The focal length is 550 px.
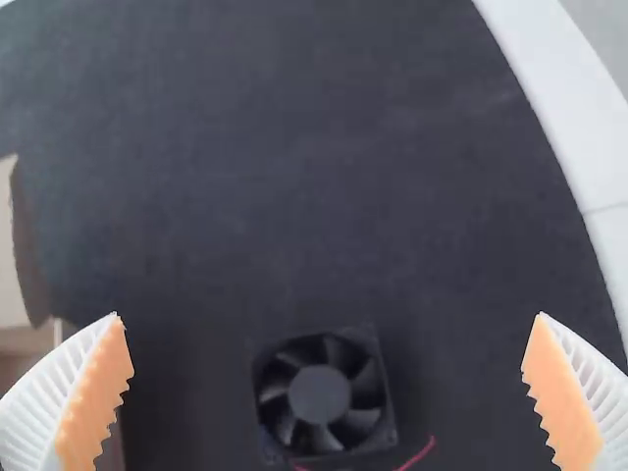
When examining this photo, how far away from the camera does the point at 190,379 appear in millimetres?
400

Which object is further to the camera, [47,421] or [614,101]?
[614,101]

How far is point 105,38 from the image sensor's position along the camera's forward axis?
0.59 metres

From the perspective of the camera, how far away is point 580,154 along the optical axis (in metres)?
0.45

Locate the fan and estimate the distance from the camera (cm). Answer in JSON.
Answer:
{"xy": [323, 395], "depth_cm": 35.6}

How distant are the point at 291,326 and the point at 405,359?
0.09m

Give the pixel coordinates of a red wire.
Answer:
(419, 455)

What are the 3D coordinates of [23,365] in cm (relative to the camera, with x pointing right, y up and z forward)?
(-27.7, -11.0, 41.7)

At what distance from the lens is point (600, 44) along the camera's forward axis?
19.85 inches

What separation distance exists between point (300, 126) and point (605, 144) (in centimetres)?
30.1

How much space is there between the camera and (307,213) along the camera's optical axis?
1.472 ft

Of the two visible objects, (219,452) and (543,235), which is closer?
(219,452)

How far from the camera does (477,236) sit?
422mm

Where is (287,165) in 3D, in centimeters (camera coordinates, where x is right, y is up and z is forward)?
(-2.9, 7.2, 47.2)

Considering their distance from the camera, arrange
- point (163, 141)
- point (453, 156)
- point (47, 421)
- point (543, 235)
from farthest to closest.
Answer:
point (163, 141), point (453, 156), point (543, 235), point (47, 421)

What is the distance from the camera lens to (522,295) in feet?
1.30

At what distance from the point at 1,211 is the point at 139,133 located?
0.22 m

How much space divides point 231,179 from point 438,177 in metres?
0.18

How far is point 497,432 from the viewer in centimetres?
35.6
